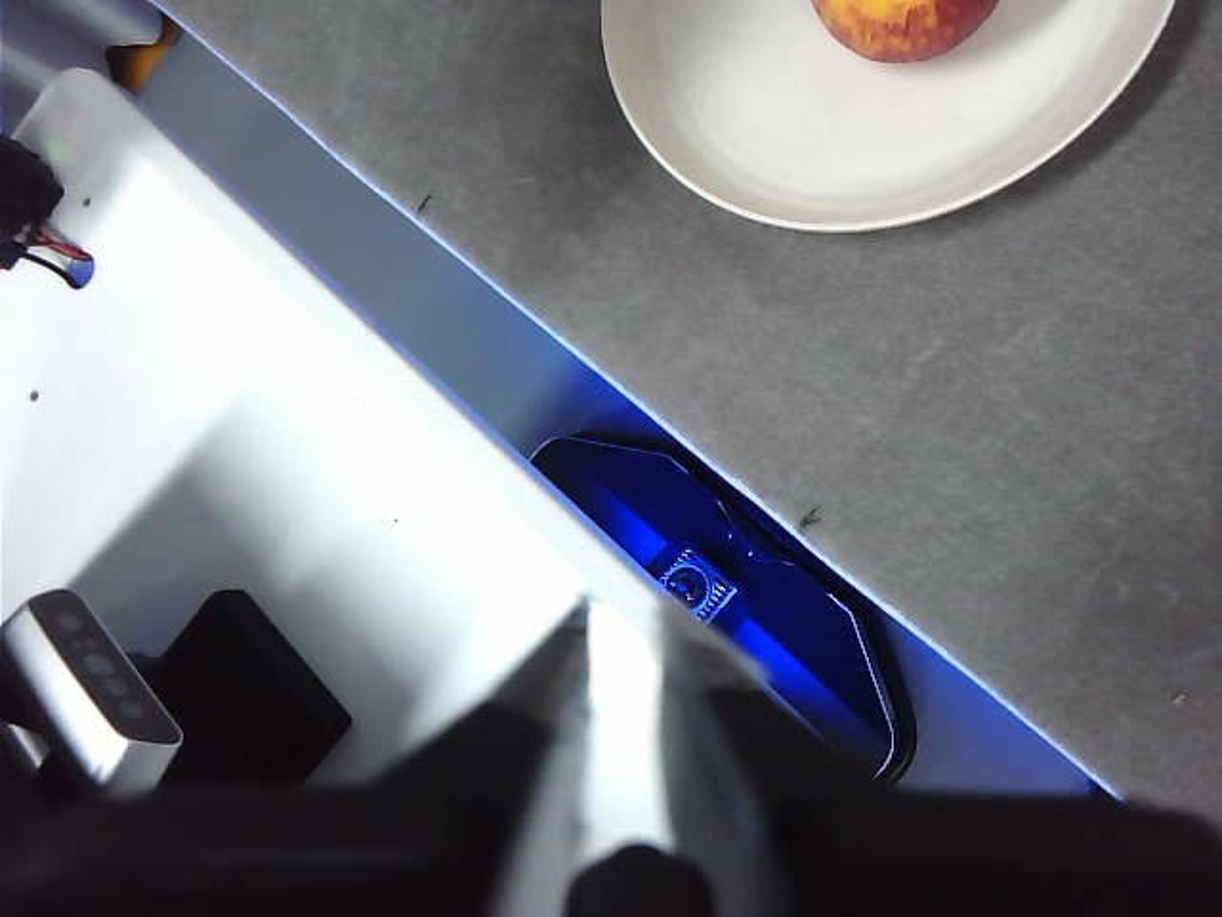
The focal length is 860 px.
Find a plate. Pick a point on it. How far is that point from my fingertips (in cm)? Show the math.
Where the fingertips would meet: pixel (625, 622), depth ≈ 13.4 cm
Plate: pixel (839, 134), depth ≈ 32.5 cm
Forward = object depth − fingertip depth = 32.5 − 13.4 = 19.1 cm
Right of the fingertips ≈ 8.0 cm
Down from the fingertips ≈ -14.7 cm
Distance = √(forward² + right² + down²) = √(19.1² + 8.0² + (-14.7)²) = 25.4 cm
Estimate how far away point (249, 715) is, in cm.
37.4
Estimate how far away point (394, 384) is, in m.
0.375
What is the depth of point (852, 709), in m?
0.875
